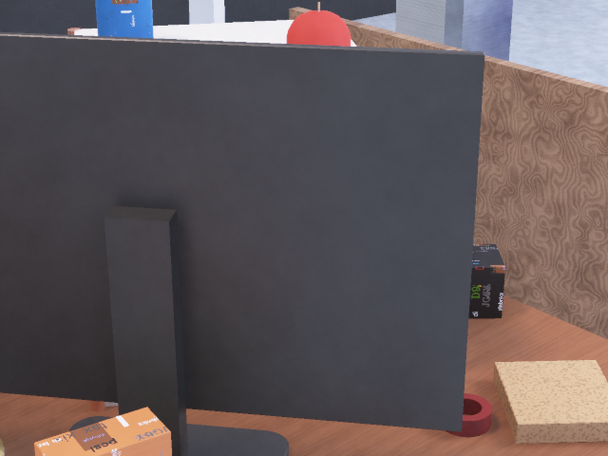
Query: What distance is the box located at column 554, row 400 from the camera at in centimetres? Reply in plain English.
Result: 121.3 centimeters.
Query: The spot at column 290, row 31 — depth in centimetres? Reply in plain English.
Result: Approximately 125.9 centimeters.
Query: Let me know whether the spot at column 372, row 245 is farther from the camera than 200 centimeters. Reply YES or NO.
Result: NO
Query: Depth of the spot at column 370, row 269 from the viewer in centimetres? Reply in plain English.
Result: Roughly 100.3 centimeters from the viewpoint.
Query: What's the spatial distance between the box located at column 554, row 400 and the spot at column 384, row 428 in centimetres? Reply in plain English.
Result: Roughly 17.4 centimeters in a straight line.
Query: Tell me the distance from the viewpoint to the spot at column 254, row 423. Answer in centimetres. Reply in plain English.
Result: About 121.8 centimeters from the camera.
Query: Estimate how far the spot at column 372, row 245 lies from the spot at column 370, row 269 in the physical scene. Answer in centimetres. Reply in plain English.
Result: 2.2 centimeters
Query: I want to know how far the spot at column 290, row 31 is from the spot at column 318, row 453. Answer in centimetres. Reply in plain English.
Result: Estimated: 43.5 centimeters.
